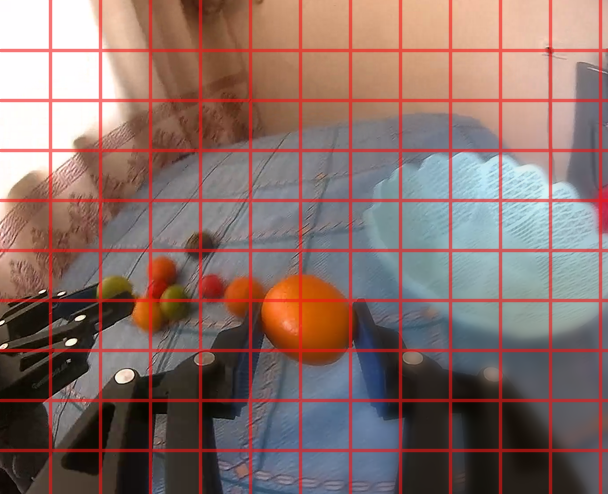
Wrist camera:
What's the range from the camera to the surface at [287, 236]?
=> 32.3cm
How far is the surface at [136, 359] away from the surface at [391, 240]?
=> 27.3cm
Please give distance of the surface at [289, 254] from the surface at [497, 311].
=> 21.3cm
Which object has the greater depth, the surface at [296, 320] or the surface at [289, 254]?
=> The surface at [289, 254]
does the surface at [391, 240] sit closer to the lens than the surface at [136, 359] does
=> Yes
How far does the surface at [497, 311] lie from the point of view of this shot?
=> 16.6cm
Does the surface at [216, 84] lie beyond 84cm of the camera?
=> Yes
